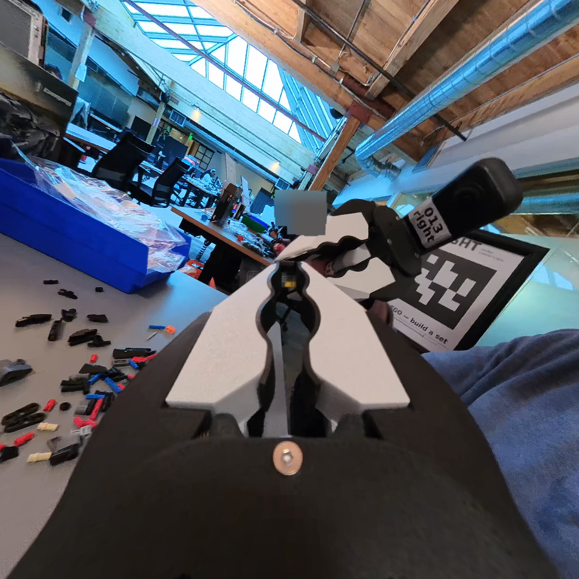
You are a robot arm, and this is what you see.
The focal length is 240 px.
> What's the camera's distance to the surface at (216, 355)? (in cm)
7.6 cm
> What's the camera's distance to the surface at (535, 317)? (in cm)
236.8 cm
> What's the camera's distance to the surface at (574, 202)? (in cm)
227.3 cm
> What's the camera's distance to the surface at (552, 537)? (in cm)
19.1 cm
> What's the camera's distance to the surface at (558, 353)? (in cm)
30.2 cm
> What's the camera's distance to the surface at (560, 281)? (in cm)
236.8 cm
